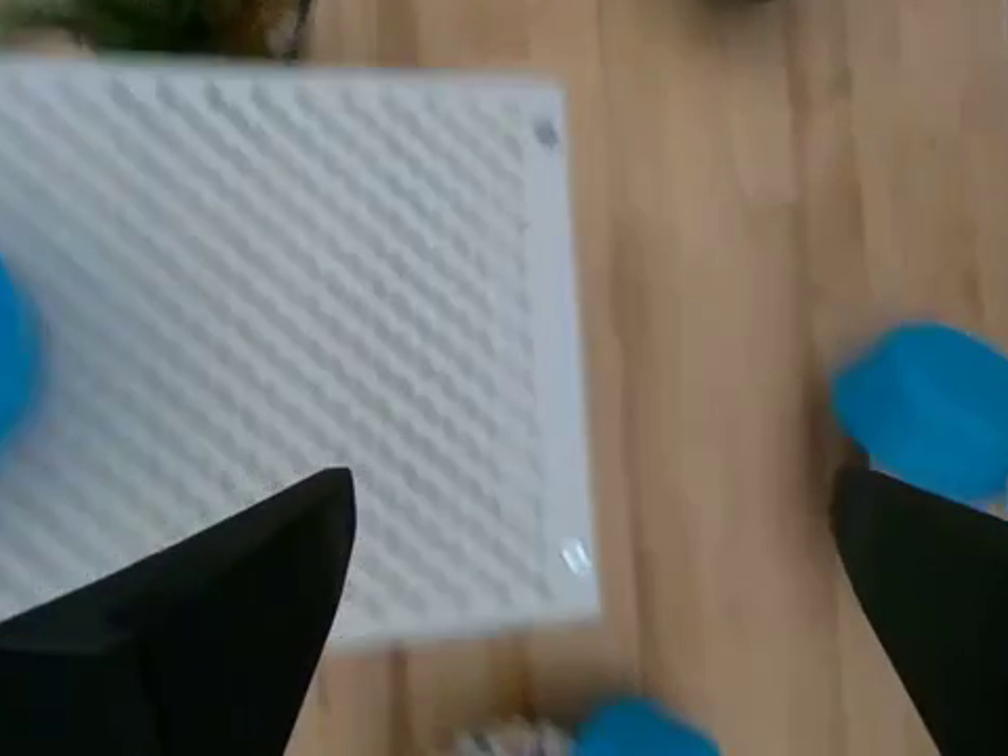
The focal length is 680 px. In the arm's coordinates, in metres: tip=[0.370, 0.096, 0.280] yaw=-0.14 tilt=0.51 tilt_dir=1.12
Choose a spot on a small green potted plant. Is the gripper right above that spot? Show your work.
Small green potted plant: pixel (106, 32)
Where the gripper would land: (499, 489)
Offset right in the image ≈ -0.172 m
Offset up in the image ≈ 0.200 m
Image right, in the arm's axes = (cos(yaw), sin(yaw)) = (cos(-0.14), sin(-0.14)) = (0.990, -0.140)
Image up, in the arm's axes = (-sin(yaw), cos(yaw)) = (0.140, 0.990)
Move = offset right × image right + offset up × image up = -0.172 × (0.990, -0.140) + 0.200 × (0.140, 0.990) = (-0.142, 0.222) m
Target = tip + move = (0.370, 0.096) + (-0.142, 0.222) = (0.228, 0.318) m
Length of the move = √((-0.142)² + 0.222²) = 0.264 m
Lined up (within 0.02 m)? 0.264 ≥ 0.02, so no
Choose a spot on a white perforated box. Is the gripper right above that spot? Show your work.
White perforated box: pixel (278, 232)
Where the gripper would land: (499, 489)
Offset right in the image ≈ -0.084 m
Offset up in the image ≈ 0.095 m
Image right, in the arm's axes = (cos(yaw), sin(yaw)) = (cos(-0.14), sin(-0.14)) = (0.990, -0.140)
Image up, in the arm's axes = (-sin(yaw), cos(yaw)) = (0.140, 0.990)
Move = offset right × image right + offset up × image up = -0.084 × (0.990, -0.140) + 0.095 × (0.140, 0.990) = (-0.070, 0.106) m
Target = tip + move = (0.370, 0.096) + (-0.070, 0.106) = (0.300, 0.202) m
Length of the move = √((-0.070)² + 0.106²) = 0.127 m
Lined up (within 0.02 m)? 0.127 ≥ 0.02, so no
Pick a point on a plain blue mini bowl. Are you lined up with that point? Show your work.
Plain blue mini bowl: pixel (937, 402)
Where the gripper would land: (499, 489)
Offset right in the image ≈ 0.245 m
Offset up in the image ≈ 0.043 m
Image right, in the arm's axes = (cos(yaw), sin(yaw)) = (cos(-0.14), sin(-0.14)) = (0.990, -0.140)
Image up, in the arm's axes = (-sin(yaw), cos(yaw)) = (0.140, 0.990)
Move = offset right × image right + offset up × image up = 0.245 × (0.990, -0.140) + 0.043 × (0.140, 0.990) = (0.249, 0.008) m
Target = tip + move = (0.370, 0.096) + (0.249, 0.008) = (0.619, 0.104) m
Length of the move = √(0.249² + 0.008²) = 0.249 m
Lined up (within 0.02 m)? 0.249 ≥ 0.02, so no
